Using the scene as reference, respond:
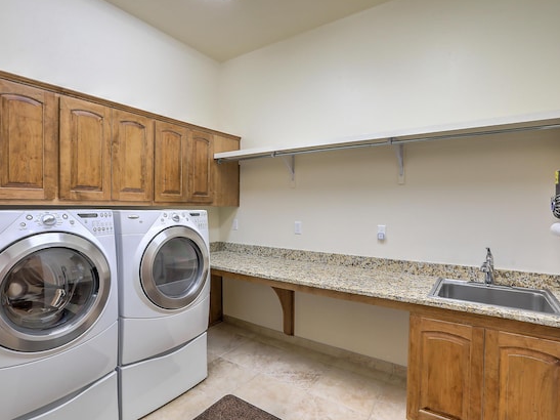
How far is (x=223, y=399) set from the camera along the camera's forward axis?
201 centimetres

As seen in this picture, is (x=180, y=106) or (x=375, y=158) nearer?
(x=375, y=158)

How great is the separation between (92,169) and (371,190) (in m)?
2.07

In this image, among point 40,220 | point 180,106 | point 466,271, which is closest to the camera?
point 40,220

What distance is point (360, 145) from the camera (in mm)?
2306

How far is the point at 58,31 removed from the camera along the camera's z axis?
7.01 feet

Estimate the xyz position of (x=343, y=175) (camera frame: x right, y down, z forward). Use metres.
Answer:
(0.55, -0.30, 2.56)

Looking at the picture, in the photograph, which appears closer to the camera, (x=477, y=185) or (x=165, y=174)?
(x=477, y=185)

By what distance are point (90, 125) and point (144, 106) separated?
77cm

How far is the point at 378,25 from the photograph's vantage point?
2.38 meters

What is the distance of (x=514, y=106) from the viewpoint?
1.91 metres

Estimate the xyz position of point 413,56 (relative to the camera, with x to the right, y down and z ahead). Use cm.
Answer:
(100, -115, 224)

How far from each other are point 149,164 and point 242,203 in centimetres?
108

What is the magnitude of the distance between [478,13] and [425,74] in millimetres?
453

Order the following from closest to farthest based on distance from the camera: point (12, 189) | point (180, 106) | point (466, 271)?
point (12, 189)
point (466, 271)
point (180, 106)

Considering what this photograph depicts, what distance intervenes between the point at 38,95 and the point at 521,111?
2.98m

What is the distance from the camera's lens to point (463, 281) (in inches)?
79.1

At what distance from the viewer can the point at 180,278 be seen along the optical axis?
2128 millimetres

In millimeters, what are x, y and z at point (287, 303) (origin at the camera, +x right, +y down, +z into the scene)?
(68, 885, 2789)

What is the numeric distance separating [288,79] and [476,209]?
6.46 feet

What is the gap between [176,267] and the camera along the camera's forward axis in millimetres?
2118

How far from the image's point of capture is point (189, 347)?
2.09 metres

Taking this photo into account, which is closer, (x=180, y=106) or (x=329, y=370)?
(x=329, y=370)
